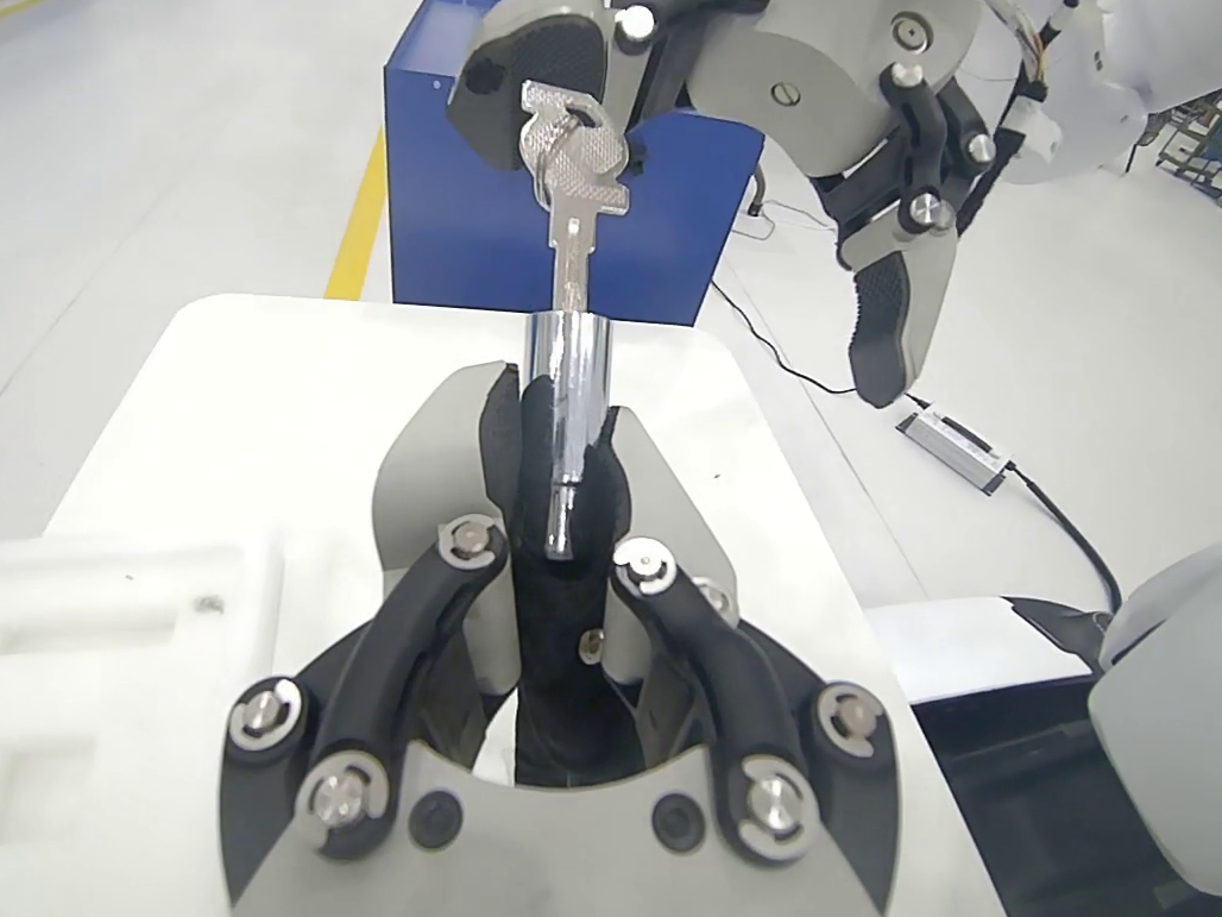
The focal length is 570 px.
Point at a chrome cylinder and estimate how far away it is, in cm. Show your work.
Position in the image: (566, 343)
Endpoints: (554, 558), (569, 312)
Span in pixels = √((569 - 554)² + (558 - 312)²) = 246 px
Physical span ≈ 5.0 cm
Distance = focal length × physical span / span in pixels = 570 × 5.0 / 246 = 11.6 cm
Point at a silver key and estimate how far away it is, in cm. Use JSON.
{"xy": [572, 142], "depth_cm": 13.3}
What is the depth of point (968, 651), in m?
0.717
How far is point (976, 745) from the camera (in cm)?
67.6
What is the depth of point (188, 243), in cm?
167.5
